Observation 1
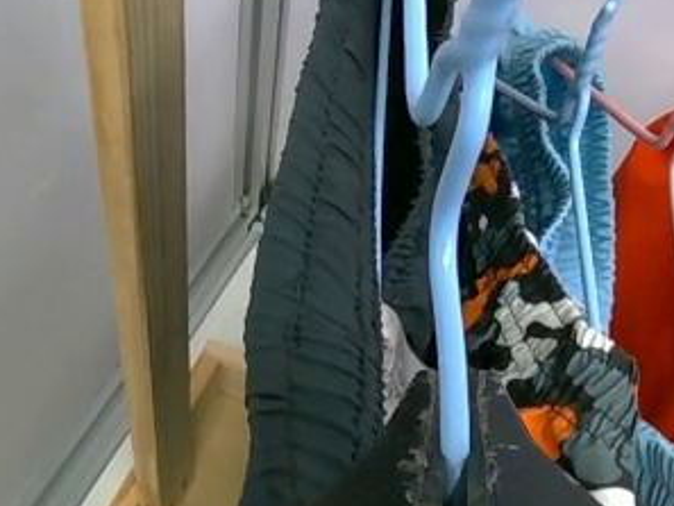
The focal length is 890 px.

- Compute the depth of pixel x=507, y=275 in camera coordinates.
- ~278 mm.
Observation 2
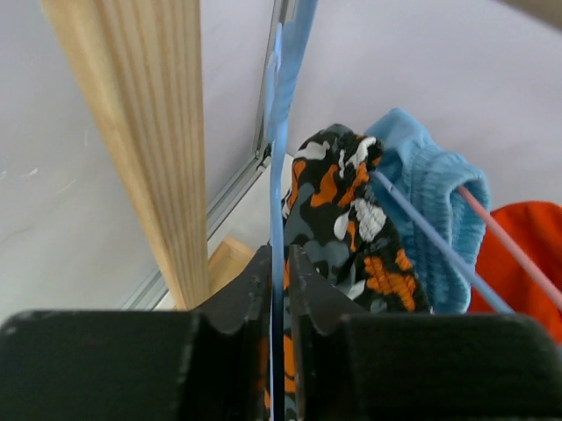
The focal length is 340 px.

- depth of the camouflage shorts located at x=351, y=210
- ~223 mm.
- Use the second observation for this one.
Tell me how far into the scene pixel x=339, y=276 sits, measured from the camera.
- ~219 mm.
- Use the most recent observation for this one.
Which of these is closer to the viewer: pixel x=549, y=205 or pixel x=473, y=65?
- Pixel x=549, y=205.
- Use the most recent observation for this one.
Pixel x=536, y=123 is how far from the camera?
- ~409 mm.
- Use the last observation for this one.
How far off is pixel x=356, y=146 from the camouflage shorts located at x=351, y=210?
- ~43 mm.
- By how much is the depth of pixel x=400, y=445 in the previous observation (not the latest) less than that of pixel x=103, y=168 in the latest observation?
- 218 mm.
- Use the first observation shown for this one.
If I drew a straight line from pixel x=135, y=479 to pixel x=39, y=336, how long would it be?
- ~124 mm.
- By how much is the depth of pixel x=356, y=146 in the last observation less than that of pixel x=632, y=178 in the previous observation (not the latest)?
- 245 mm.
